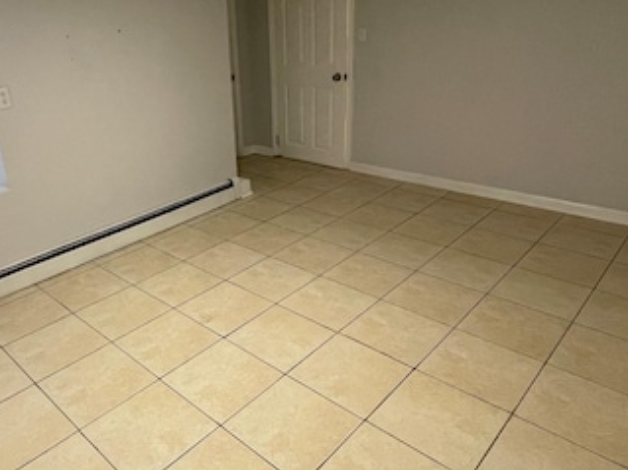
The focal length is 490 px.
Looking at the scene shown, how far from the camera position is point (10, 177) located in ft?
8.72

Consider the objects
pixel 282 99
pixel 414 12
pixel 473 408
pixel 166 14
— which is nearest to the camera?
pixel 473 408

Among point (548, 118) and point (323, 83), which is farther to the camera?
point (323, 83)

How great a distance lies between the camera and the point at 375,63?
14.4 feet

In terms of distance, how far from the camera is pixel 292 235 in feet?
11.9

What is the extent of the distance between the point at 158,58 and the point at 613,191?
3.27 meters

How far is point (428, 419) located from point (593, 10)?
2857 millimetres

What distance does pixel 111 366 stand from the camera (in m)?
2.24

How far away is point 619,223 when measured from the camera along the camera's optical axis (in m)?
3.81

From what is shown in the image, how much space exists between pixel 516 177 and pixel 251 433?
3.03m

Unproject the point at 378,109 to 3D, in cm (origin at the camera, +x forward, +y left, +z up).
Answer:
(451, -52, 113)

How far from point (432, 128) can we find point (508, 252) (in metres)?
1.37

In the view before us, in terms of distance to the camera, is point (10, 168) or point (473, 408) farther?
point (10, 168)

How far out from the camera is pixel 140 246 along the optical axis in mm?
3400

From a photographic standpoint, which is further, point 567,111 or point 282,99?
point 282,99

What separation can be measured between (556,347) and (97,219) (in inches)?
109

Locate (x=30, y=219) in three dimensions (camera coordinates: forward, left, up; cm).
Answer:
(282, 179, 10)

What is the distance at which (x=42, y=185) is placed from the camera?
2.83m

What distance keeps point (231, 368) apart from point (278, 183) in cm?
257

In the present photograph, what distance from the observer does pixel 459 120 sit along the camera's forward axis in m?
4.17

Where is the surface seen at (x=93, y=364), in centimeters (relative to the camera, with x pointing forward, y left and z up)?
(224, 108, -62)

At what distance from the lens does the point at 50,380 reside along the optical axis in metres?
2.12

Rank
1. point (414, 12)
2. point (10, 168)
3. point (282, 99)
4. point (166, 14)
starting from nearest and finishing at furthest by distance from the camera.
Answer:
point (10, 168), point (166, 14), point (414, 12), point (282, 99)
